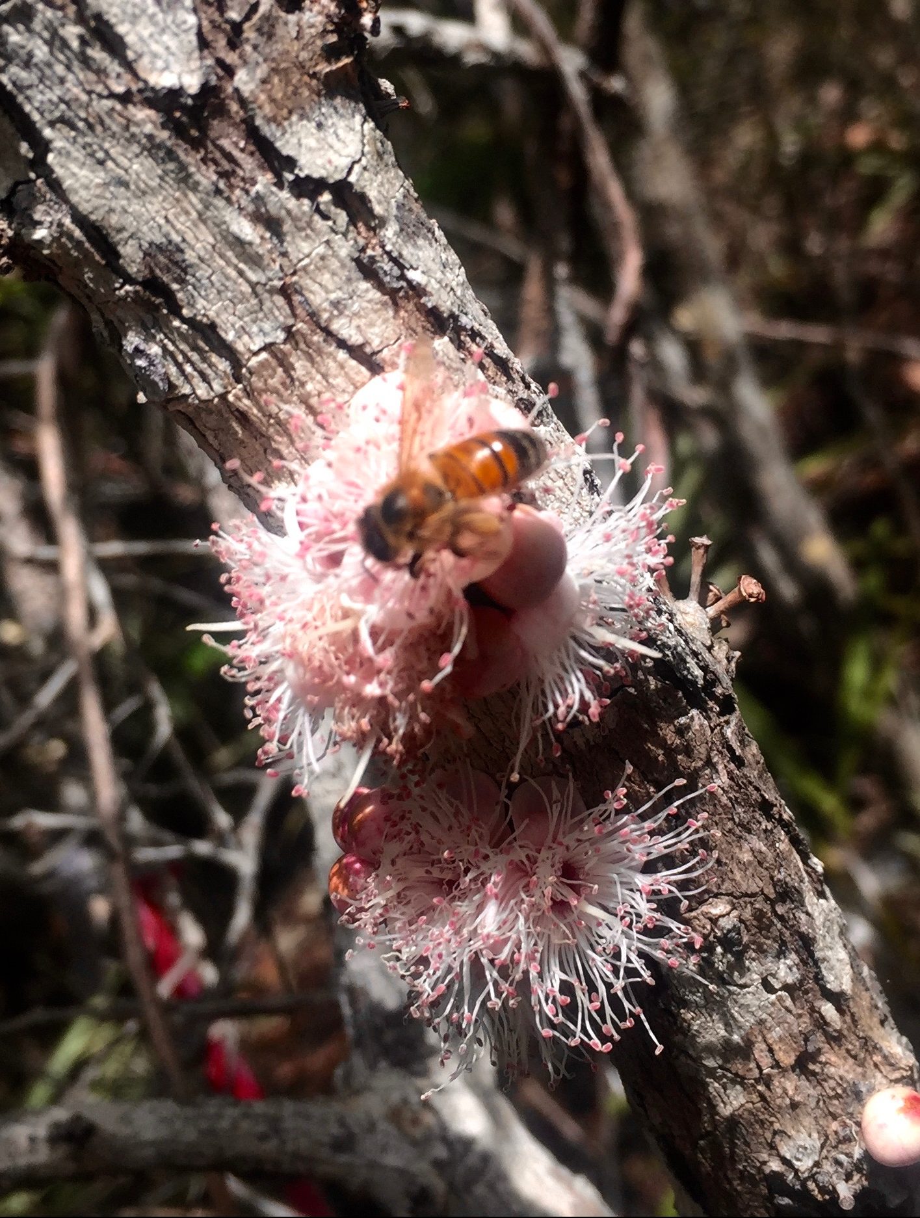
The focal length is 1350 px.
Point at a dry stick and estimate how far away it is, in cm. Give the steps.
Position in the image: (90, 690)
Edge pixels: (54, 319), (175, 1093)
Apparent size = √((175 − 54)² + (1093 − 319)²) = 783 px
Physical size ≈ 9.9 cm
Distance = focal length × physical size ÷ apparent size = 1350 × 9.9 ÷ 783 = 17.1 cm
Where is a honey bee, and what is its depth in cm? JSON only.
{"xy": [444, 484], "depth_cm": 8.6}
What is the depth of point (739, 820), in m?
0.101
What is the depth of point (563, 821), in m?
0.098
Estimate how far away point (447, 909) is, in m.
0.099
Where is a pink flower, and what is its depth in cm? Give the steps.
Position in the image: (348, 598)
Edge pixels: (315, 767), (395, 375)
Apparent size = √((395 − 315)² + (767 − 375)²) = 400 px
Physical size ≈ 2.7 cm
Distance = focal length × physical size ÷ apparent size = 1350 × 2.7 ÷ 400 = 9.1 cm
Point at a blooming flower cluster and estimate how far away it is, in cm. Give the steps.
Position in the image: (412, 683)
Edge pixels: (358, 396), (578, 1049)
Apparent size = √((578 − 358)² + (1049 − 396)²) = 689 px
Physical size ≈ 4.9 cm
Distance = focal length × physical size ÷ apparent size = 1350 × 4.9 ÷ 689 = 9.6 cm
